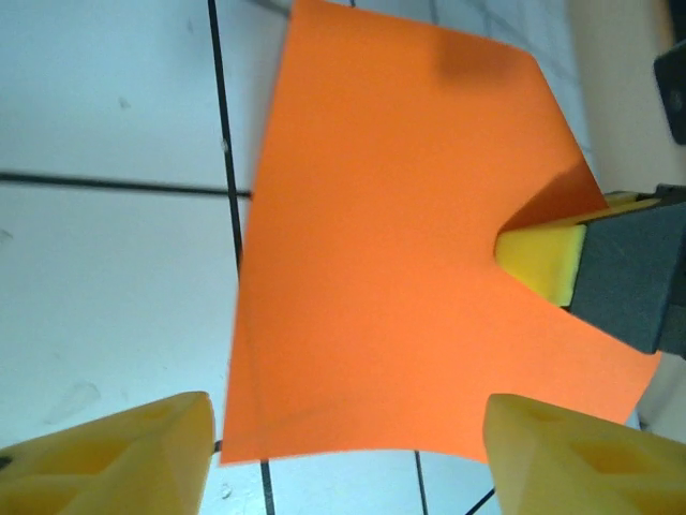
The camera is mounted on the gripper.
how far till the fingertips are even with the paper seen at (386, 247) 105 millimeters
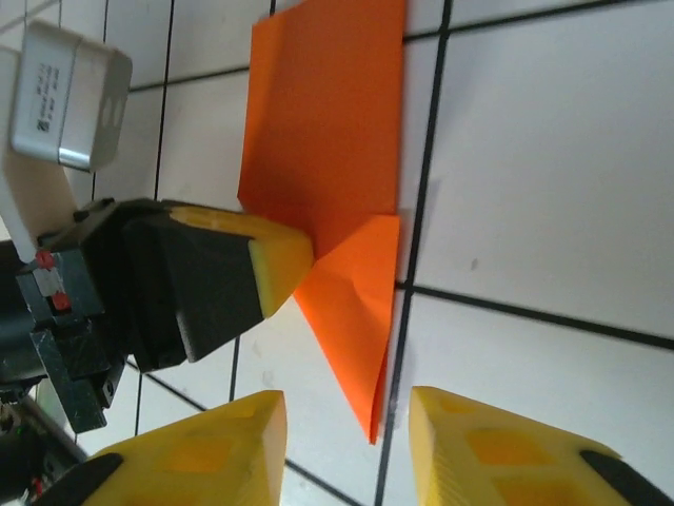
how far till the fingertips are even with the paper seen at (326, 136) 130 millimeters
